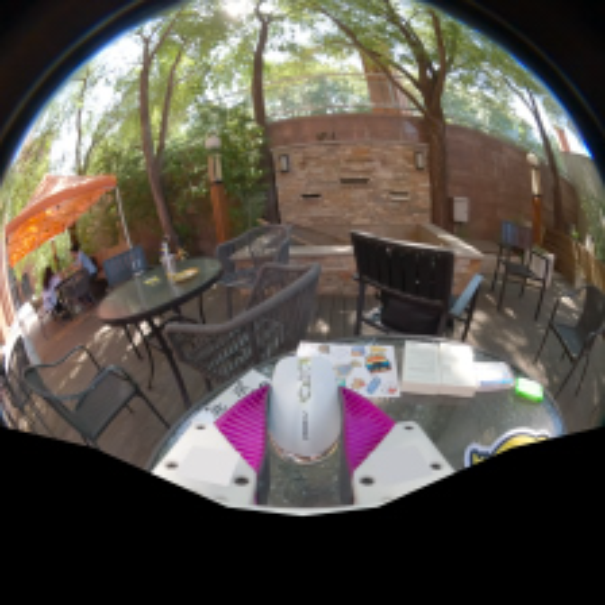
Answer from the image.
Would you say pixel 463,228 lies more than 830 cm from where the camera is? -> No
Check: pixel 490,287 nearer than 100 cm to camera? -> No
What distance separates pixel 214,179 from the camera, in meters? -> 2.810 m
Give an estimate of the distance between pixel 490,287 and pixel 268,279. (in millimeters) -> 2628 mm
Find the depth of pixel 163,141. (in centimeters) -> 289.4 cm
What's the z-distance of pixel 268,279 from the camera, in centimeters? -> 124.4 cm
